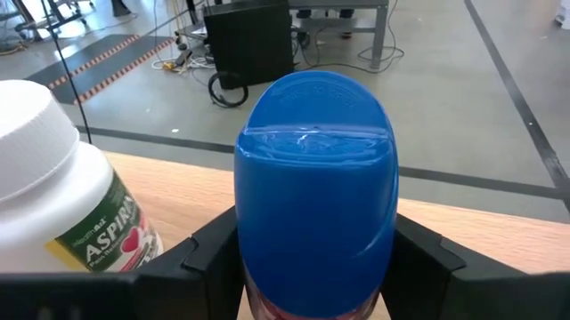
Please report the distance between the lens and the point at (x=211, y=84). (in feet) 7.4 feet
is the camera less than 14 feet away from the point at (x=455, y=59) Yes
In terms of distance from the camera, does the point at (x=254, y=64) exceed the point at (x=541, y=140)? Yes
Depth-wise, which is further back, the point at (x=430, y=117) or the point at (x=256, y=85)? The point at (x=256, y=85)
